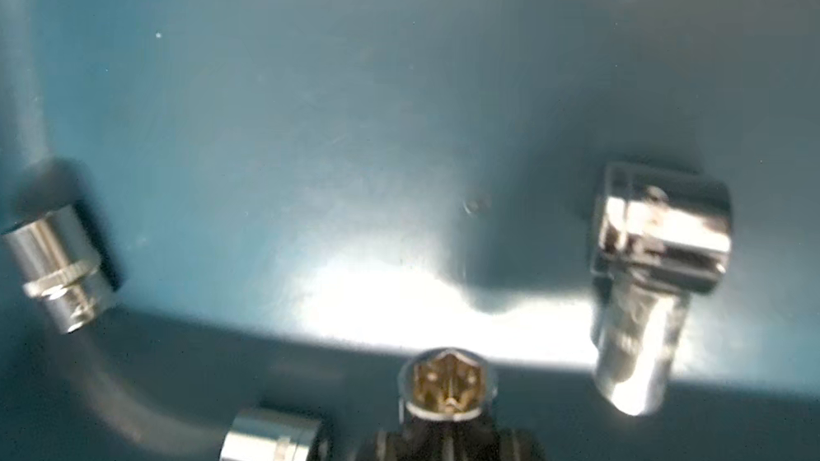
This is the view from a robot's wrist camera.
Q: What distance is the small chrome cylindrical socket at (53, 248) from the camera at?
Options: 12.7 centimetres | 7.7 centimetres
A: 12.7 centimetres
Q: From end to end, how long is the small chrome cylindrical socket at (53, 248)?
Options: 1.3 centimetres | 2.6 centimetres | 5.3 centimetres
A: 2.6 centimetres
